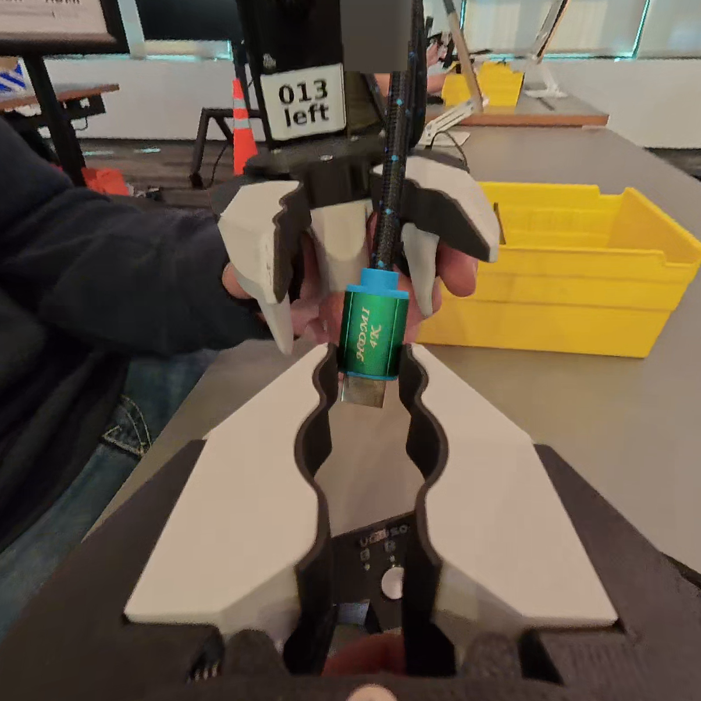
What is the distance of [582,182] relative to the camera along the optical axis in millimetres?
985

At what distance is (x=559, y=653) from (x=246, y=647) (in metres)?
0.040

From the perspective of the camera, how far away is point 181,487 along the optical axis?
0.269 feet

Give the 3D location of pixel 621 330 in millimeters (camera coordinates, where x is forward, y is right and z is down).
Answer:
(401, 237, -16)

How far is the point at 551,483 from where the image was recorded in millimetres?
81

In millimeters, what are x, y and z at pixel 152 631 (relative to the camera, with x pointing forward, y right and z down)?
(59, -26, 37)

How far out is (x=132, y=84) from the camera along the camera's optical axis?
4.627m

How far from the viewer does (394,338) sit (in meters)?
0.140

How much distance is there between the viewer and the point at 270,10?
0.700 feet

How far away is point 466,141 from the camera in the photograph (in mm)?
1435

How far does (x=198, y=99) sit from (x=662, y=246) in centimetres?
498.9

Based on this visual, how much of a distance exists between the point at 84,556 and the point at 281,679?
3.8cm

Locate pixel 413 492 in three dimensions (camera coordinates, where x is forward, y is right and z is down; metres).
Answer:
(0.292, 0.042, 0.093)

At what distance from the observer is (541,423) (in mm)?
344

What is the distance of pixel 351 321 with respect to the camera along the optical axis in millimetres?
141

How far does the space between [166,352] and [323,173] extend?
0.728 ft
